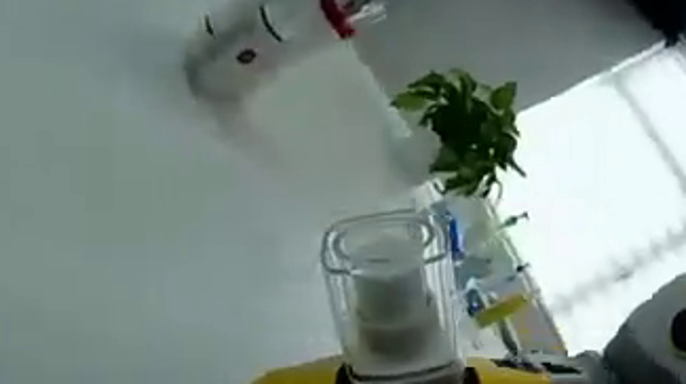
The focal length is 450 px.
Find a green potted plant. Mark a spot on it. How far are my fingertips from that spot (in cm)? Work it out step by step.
Where the fingertips would meet: at (393, 330), depth ≈ 12.4 cm
Green potted plant: at (469, 114), depth ≈ 114.5 cm
Forward = object depth - fingertip depth = 114.5 - 12.4 = 102.1 cm
Right of the fingertips ≈ 17.6 cm
Down from the fingertips ≈ -16.4 cm
Total distance = sqrt(forward^2 + right^2 + down^2) = sqrt(102.1^2 + 17.6^2 + (-16.4)^2) = 104.9 cm
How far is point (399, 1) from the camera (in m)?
3.144
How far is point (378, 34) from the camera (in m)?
3.098
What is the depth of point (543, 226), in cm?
242.7
